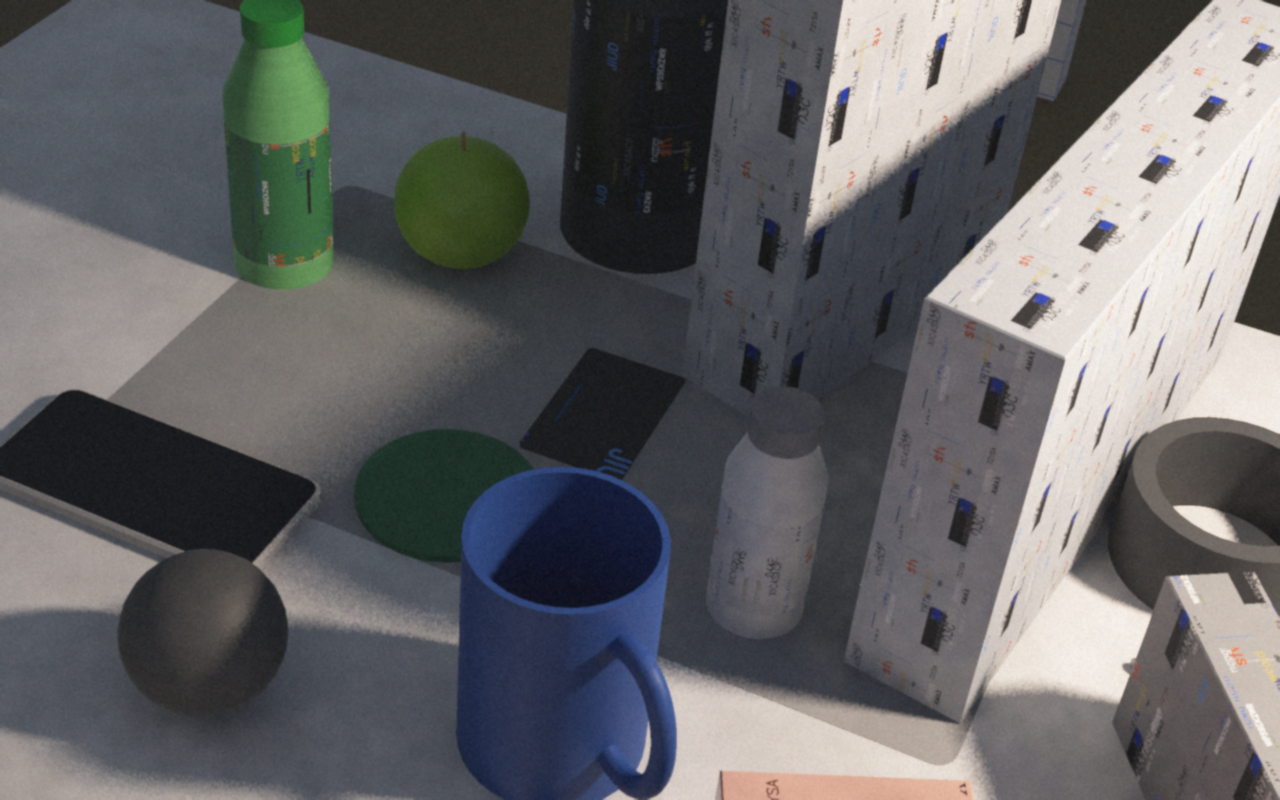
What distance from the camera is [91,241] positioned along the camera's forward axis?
3.299 feet

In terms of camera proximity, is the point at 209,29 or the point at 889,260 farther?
the point at 209,29

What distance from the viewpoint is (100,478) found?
85.7 cm

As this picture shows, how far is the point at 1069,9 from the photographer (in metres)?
2.563

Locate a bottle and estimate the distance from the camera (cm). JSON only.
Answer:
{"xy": [278, 151], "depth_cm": 93.2}

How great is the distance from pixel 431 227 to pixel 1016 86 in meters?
0.304

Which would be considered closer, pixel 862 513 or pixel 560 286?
pixel 862 513

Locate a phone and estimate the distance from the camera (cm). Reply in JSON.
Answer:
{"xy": [152, 481], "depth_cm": 85.8}

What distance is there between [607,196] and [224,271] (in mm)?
205

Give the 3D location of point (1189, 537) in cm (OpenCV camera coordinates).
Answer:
(24.0, 6.0, 82.7)

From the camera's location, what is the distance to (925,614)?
30.54 inches

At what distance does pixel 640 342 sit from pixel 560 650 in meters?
0.315

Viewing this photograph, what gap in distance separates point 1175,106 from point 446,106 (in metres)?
0.477

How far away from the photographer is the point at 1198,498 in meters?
0.912

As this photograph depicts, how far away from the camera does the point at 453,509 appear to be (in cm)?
86.6

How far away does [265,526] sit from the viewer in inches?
33.17

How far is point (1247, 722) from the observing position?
692 mm

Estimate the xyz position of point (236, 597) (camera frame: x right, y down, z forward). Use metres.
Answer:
(-0.157, 0.077, 0.736)

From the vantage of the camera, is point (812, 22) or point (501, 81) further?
point (501, 81)
